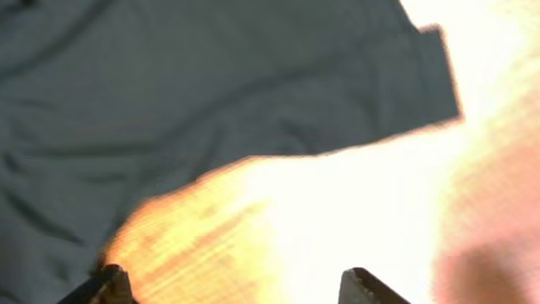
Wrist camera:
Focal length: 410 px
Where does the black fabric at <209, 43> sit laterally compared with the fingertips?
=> Left 2.2 cm.
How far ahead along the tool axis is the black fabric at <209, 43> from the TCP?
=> Roughly 28.3 cm.
